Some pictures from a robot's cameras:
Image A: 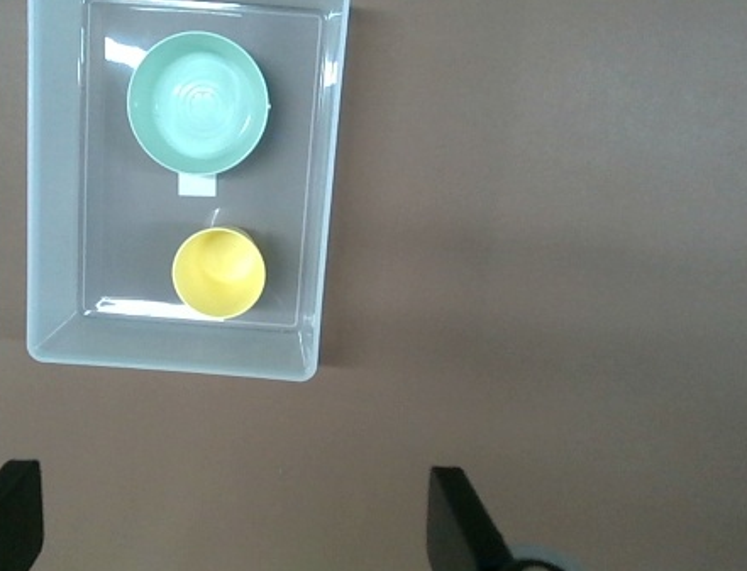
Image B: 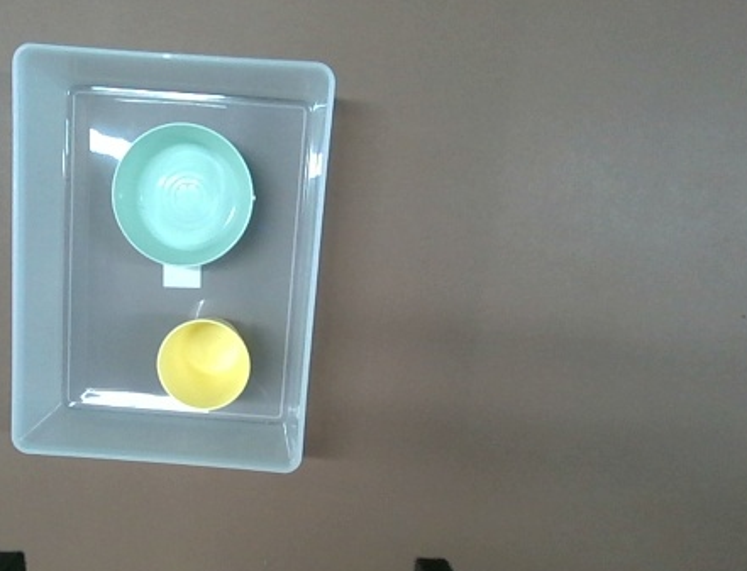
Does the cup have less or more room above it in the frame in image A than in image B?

less

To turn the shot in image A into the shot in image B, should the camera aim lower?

no

